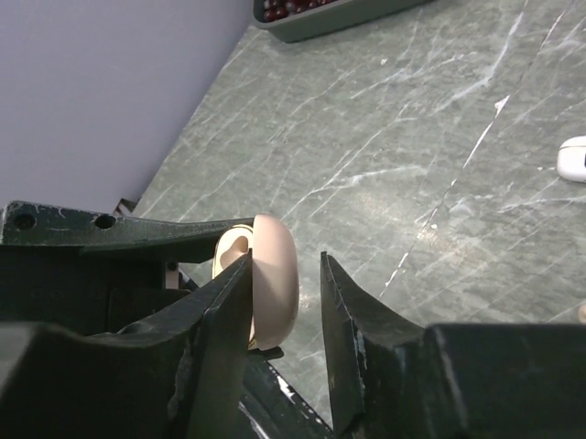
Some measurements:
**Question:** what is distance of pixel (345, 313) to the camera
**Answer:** 0.085 m

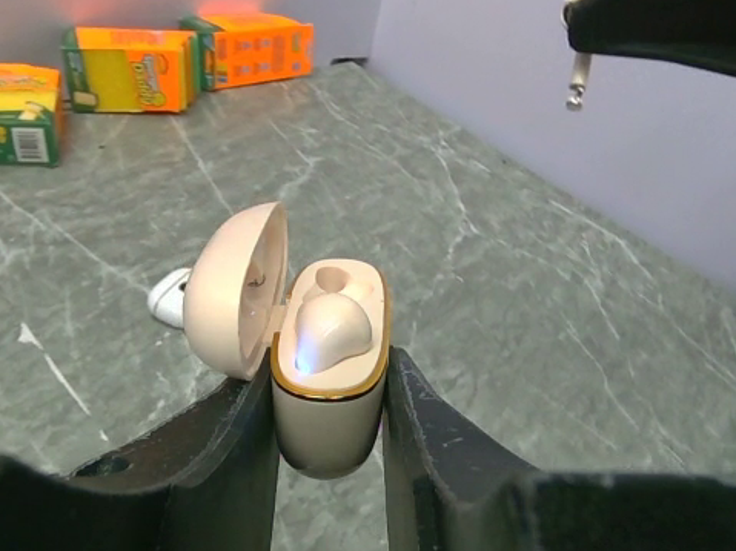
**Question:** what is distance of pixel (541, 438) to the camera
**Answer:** 0.451 m

